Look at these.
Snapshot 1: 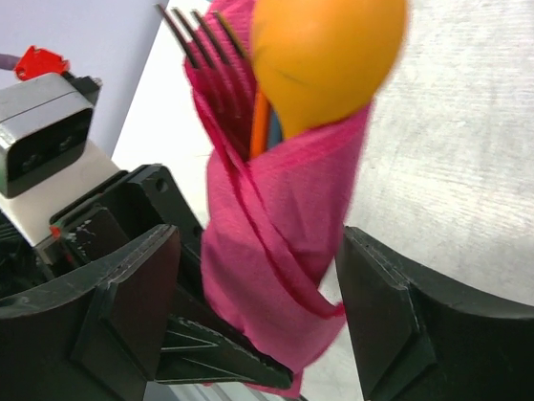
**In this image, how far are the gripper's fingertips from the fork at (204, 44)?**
roughly 7.1 cm

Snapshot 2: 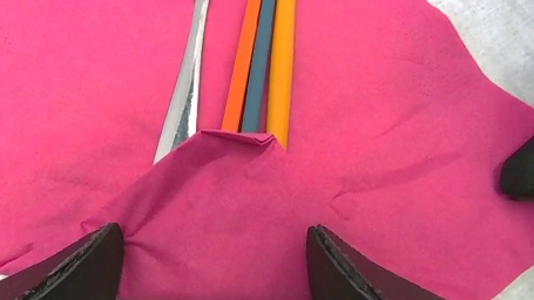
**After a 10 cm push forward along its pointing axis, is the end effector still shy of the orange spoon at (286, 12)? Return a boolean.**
false

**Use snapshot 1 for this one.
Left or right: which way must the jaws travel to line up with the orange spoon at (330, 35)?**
right

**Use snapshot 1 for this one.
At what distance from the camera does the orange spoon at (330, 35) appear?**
roughly 8.0 cm

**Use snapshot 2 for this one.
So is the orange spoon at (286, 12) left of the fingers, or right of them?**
right

